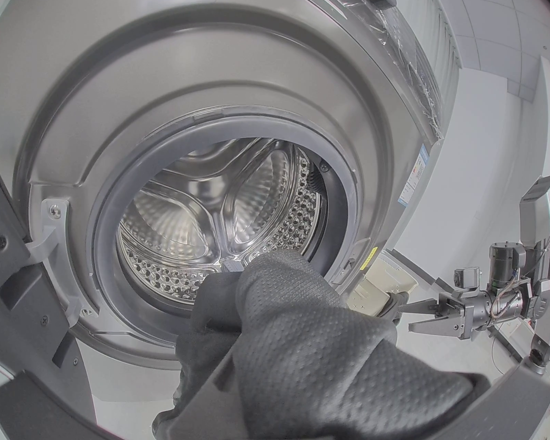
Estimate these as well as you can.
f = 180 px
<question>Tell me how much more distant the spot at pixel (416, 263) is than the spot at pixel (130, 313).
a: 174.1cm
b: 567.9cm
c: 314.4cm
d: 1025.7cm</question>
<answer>a: 174.1cm</answer>
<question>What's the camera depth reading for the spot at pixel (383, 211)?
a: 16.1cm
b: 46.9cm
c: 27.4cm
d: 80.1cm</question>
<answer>c: 27.4cm</answer>
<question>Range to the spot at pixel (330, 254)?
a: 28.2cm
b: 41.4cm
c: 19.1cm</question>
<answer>a: 28.2cm</answer>
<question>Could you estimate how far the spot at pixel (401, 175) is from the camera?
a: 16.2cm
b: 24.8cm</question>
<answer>b: 24.8cm</answer>
